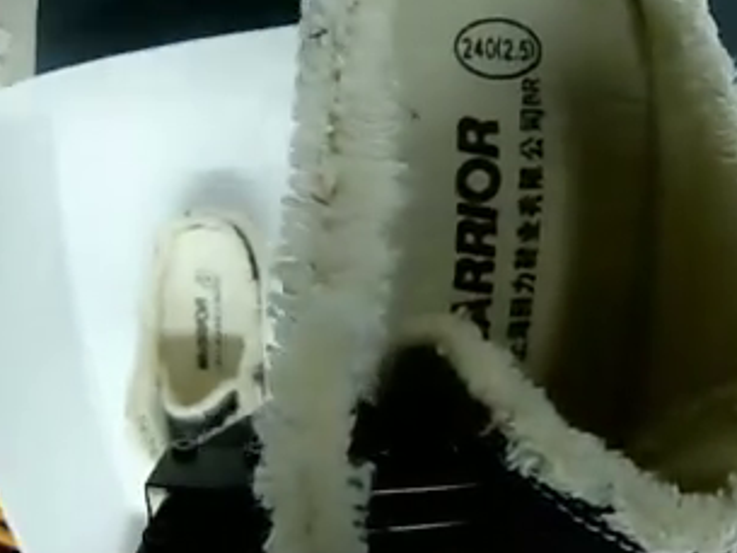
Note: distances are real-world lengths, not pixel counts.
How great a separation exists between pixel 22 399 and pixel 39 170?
6.30 inches

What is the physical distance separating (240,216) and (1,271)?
160 millimetres

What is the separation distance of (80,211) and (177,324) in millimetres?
110

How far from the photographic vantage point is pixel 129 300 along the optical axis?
1.066 ft

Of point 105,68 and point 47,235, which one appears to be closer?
point 105,68

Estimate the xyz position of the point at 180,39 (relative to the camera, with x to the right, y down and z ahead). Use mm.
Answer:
(-122, -154, 292)

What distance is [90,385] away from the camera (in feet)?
1.107

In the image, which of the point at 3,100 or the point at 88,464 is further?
the point at 88,464

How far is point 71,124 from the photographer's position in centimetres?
29.4

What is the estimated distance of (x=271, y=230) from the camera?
0.322 meters

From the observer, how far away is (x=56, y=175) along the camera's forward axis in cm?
30.2

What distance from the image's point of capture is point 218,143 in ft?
1.005

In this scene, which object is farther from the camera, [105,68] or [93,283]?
[93,283]

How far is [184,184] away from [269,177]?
5.6 cm

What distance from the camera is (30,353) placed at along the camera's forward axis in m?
0.283

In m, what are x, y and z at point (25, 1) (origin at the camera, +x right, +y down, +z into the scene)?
(-0.855, -0.676, 0.928)

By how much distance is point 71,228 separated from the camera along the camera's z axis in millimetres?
312

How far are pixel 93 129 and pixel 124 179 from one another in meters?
0.043

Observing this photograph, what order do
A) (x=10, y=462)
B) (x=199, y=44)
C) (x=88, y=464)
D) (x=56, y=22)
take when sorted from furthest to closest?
(x=88, y=464)
(x=56, y=22)
(x=10, y=462)
(x=199, y=44)

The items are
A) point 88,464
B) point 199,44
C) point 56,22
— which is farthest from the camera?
point 88,464

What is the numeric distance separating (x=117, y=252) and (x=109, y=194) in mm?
40

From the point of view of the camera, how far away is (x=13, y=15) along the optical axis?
93.2 centimetres

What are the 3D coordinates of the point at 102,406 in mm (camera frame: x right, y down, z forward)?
(-198, 105, 343)
